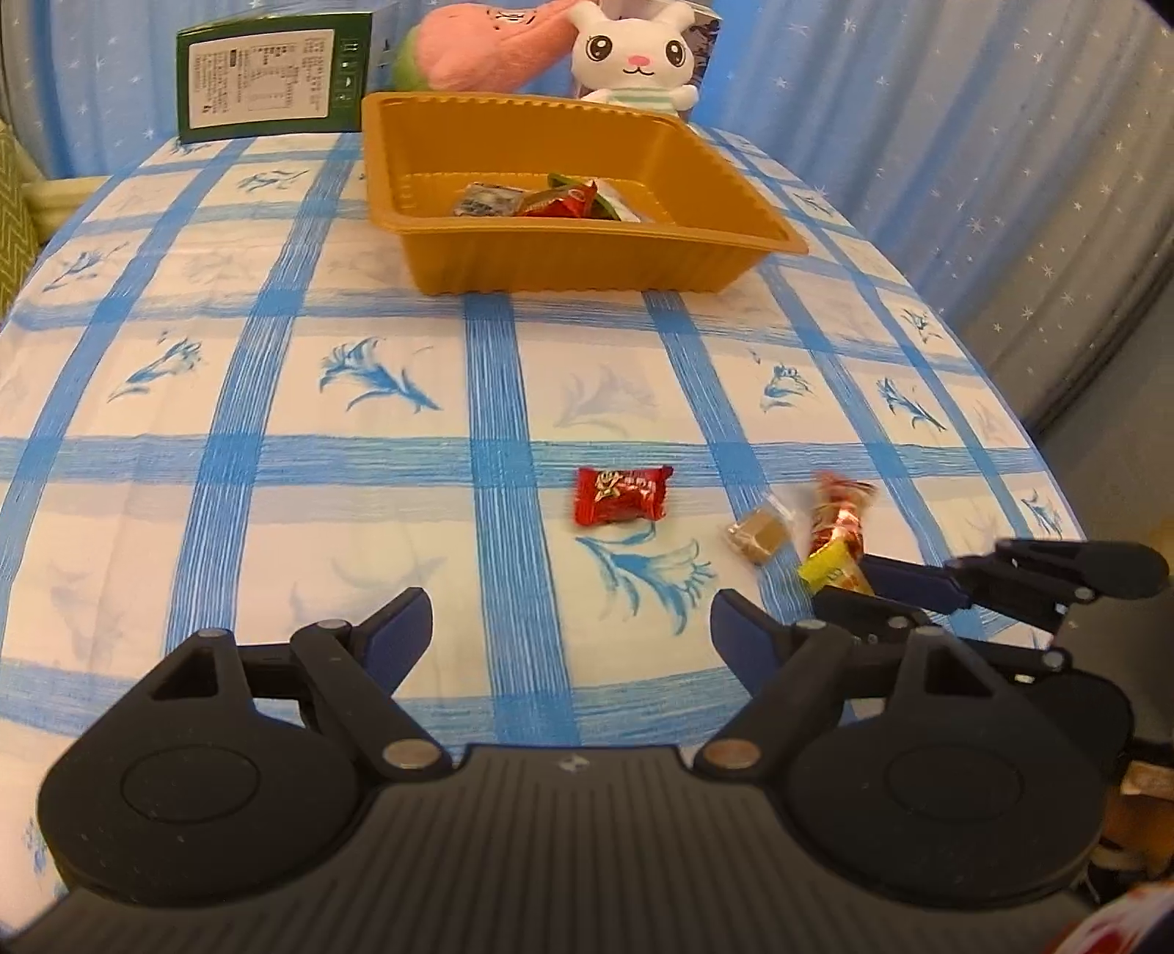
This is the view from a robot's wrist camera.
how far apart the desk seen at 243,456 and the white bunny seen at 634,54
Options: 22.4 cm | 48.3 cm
48.3 cm
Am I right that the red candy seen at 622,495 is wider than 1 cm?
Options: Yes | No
Yes
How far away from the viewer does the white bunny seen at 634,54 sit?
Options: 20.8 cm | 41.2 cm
41.2 cm
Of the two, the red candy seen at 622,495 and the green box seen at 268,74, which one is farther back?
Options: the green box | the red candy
the green box
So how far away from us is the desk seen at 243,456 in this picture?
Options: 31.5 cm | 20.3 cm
20.3 cm
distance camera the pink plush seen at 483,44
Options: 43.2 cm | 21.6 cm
43.2 cm
